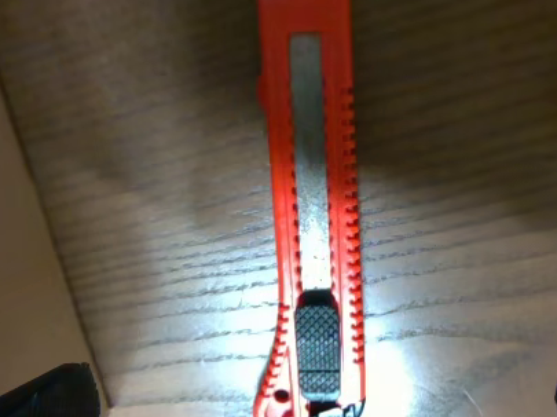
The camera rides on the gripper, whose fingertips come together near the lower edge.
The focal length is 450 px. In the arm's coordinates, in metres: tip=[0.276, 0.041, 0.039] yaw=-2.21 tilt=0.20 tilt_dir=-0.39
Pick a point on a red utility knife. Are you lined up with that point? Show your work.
Red utility knife: at (311, 392)
Spot straight below the gripper: (316, 316)
Gap right in the image ≈ -0.001 m
Gap up in the image ≈ -0.028 m
Image right, in the arm's axes = (cos(yaw), sin(yaw)) = (cos(-2.21), sin(-2.21)) = (-0.597, -0.803)
Image up, in the arm's axes = (-sin(yaw), cos(yaw)) = (0.803, -0.597)
Move = gap right × image right + gap up × image up = -0.001 × (-0.597, -0.803) + (-0.028) × (0.803, -0.597) = (-0.022, 0.018) m
Target = tip + move = (0.276, 0.041) + (-0.022, 0.018) = (0.254, 0.059) m
Length of the move = √((-0.022)² + 0.018²) = 0.028 m
Lined up (within 0.02 m)? 0.028 ≥ 0.02, so no
